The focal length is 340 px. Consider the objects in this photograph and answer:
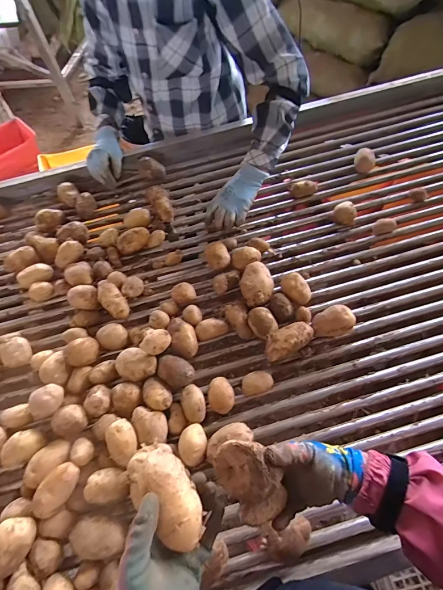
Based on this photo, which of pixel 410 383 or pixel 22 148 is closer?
pixel 410 383

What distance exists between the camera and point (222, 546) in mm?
495

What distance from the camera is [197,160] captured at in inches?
40.60

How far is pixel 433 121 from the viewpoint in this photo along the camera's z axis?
1.133m

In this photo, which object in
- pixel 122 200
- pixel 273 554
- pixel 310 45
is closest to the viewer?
pixel 273 554

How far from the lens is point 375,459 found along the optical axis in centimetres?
42.2

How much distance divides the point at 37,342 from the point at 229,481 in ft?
1.705

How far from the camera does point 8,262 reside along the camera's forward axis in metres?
0.805

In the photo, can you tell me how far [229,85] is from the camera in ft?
3.100

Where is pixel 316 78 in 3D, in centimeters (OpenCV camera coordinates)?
(58.8, -134.7, 208.8)

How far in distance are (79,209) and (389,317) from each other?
0.797 metres

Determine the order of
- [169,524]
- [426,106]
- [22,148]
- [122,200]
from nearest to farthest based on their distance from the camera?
[169,524]
[122,200]
[426,106]
[22,148]

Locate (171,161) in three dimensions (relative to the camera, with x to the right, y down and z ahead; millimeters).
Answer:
(-146, -394, 989)

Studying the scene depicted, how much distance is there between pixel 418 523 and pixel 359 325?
0.388m

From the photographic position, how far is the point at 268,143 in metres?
0.747

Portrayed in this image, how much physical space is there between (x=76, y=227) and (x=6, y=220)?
0.250m

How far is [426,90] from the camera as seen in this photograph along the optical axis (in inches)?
41.23

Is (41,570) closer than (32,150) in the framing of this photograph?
Yes

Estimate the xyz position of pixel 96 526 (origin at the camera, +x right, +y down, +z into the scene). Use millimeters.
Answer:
(-190, 352, 510)

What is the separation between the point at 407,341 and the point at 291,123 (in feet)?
1.744

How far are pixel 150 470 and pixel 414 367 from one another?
1.724 feet

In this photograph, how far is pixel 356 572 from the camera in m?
0.452

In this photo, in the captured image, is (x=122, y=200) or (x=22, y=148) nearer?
(x=122, y=200)
